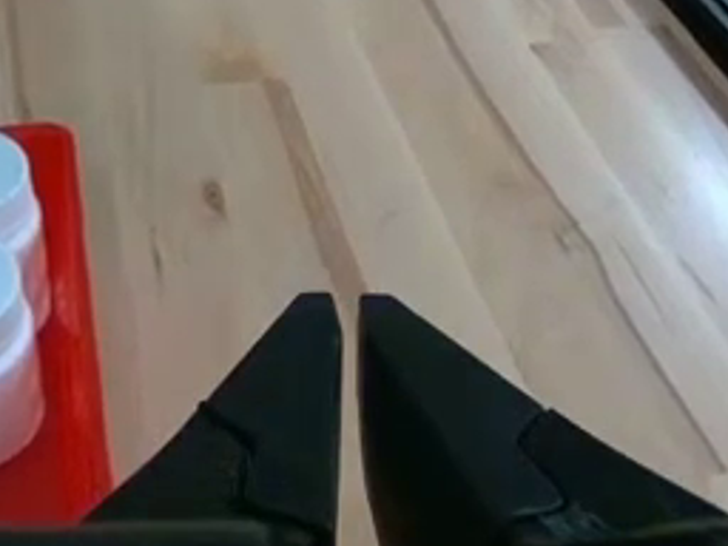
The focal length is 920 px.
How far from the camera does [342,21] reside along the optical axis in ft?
1.515

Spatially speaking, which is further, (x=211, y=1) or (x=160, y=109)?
(x=211, y=1)

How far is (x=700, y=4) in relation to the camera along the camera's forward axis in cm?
50.3

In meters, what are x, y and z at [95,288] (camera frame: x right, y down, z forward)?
(-0.099, 0.006, 0.335)

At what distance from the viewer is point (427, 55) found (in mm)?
457

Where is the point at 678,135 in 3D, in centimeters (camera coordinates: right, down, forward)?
(14.8, -6.6, 45.0)

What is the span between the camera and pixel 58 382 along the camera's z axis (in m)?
0.298

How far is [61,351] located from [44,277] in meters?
0.026

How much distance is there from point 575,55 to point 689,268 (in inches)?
5.45

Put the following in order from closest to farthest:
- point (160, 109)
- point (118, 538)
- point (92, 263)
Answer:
1. point (118, 538)
2. point (92, 263)
3. point (160, 109)

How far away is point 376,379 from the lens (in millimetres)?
94

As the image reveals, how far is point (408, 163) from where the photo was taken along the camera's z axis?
0.405m

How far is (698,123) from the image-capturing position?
45.7 centimetres

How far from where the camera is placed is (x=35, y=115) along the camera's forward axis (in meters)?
0.384

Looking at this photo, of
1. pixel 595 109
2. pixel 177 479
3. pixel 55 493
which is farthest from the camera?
pixel 595 109

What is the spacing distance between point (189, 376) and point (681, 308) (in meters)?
0.196

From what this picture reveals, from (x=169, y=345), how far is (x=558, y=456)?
26.9 centimetres

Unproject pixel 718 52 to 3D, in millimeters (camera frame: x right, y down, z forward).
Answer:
(184, -116, 491)

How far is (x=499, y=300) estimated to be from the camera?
36.8 cm

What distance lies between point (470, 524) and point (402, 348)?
23 millimetres

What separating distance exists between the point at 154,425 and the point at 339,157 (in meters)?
0.149

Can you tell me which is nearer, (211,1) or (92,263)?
(92,263)

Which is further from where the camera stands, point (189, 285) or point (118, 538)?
point (189, 285)
